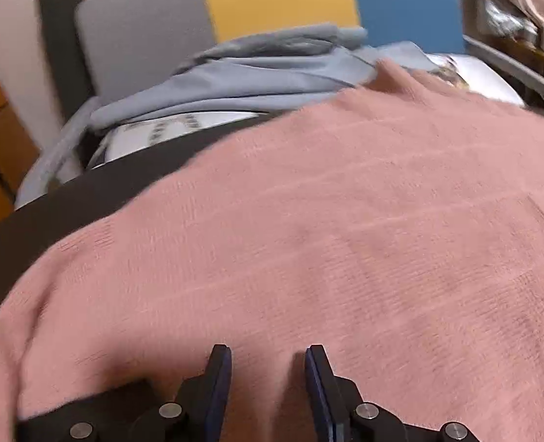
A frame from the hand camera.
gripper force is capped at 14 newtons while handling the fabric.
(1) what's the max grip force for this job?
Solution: 14 newtons
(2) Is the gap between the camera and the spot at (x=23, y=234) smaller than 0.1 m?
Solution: no
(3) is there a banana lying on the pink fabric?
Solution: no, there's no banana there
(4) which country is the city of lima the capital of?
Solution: peru
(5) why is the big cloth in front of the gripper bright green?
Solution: it's not green, it's pink
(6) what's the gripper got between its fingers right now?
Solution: nothing, the fingers are open and apart
